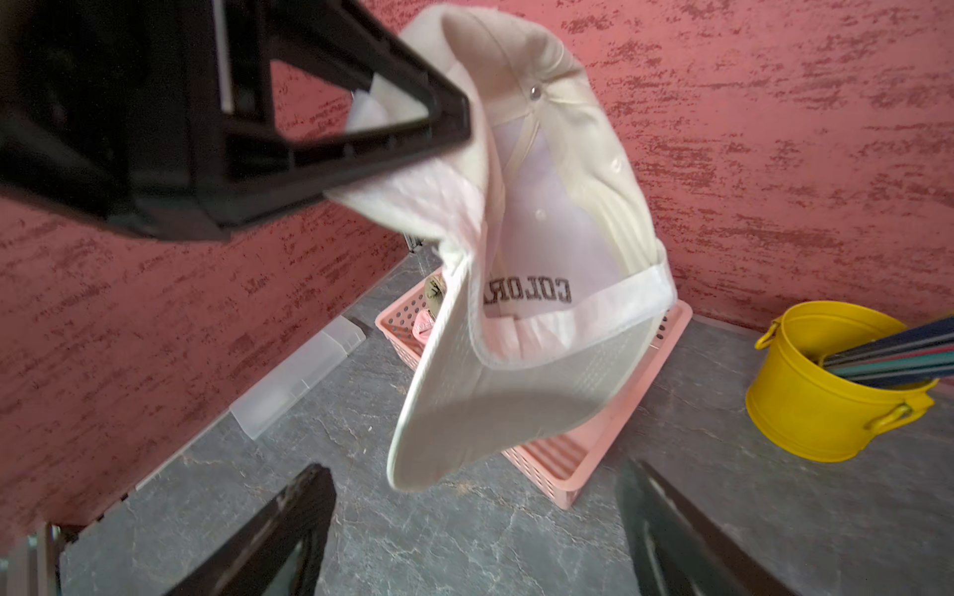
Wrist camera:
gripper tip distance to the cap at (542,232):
12.5 cm
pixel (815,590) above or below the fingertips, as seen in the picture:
below
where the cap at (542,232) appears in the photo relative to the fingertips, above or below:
above
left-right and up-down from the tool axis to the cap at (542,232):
3.8 cm right; 3.3 cm up
